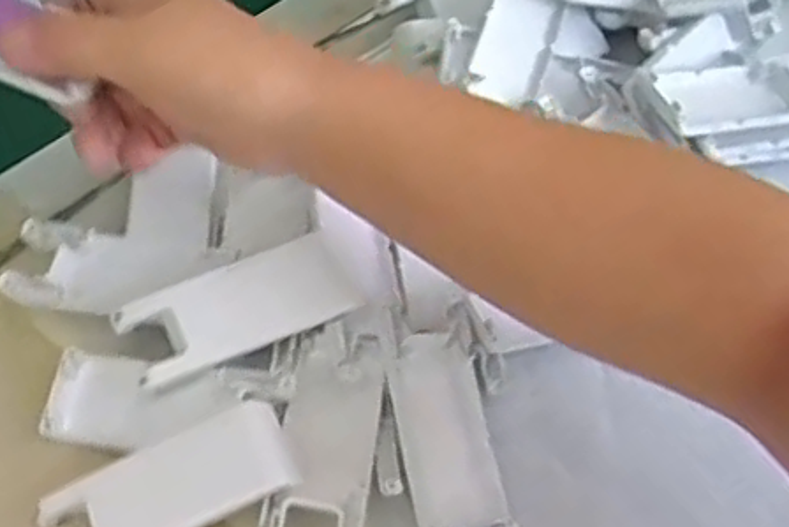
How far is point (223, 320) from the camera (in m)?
0.42
